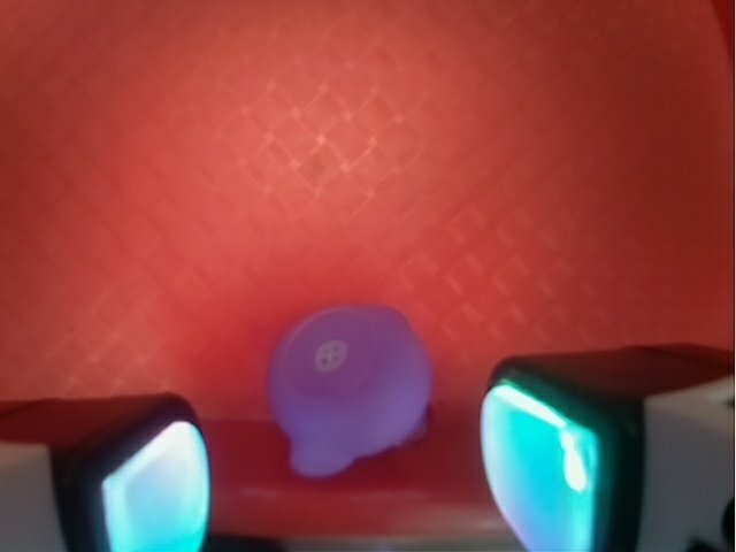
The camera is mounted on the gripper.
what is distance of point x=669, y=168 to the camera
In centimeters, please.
Close to 9.6 centimeters.

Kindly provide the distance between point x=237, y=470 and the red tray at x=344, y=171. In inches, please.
Close to 2.8 inches.

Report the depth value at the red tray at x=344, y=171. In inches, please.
About 3.6 inches from the camera.

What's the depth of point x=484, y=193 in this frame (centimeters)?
Somewhere near 9.3 centimeters.

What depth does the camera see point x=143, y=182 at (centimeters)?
It's about 8.8 centimeters away.

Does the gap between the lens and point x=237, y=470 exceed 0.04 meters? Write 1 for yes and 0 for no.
1

